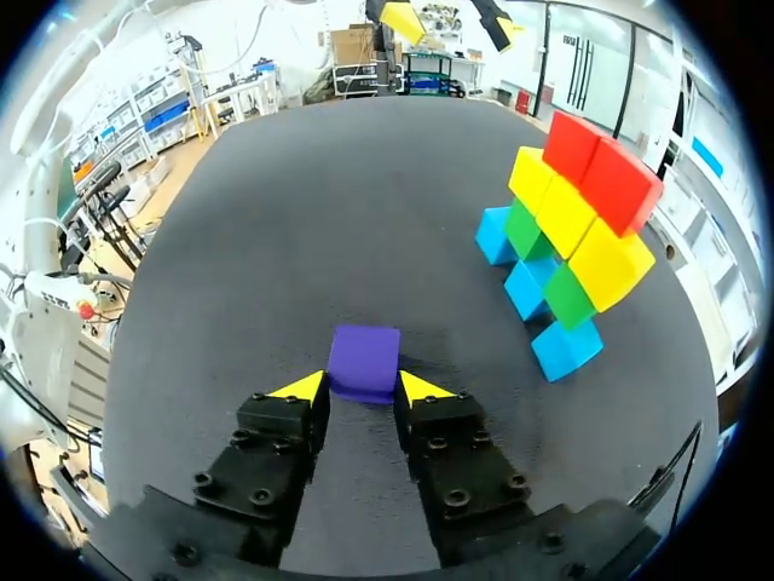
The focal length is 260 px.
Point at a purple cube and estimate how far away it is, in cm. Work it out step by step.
Location: (364, 351)
Endpoints: (329, 361), (397, 366)
Span in pixels = √((397 - 329)² + (366 - 361)²) = 68 px
Actual span ≈ 2.7 cm
Depth = focal length · actual span / span in pixels = 260 · 2.7 / 68 = 10.3 cm
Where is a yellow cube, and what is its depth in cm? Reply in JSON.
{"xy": [565, 217], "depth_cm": 9.0}
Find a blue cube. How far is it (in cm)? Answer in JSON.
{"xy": [492, 242], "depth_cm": 16.5}
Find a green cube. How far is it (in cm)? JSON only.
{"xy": [569, 301], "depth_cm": 9.9}
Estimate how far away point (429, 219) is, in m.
0.202
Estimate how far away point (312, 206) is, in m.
0.220
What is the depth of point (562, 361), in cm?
10.5
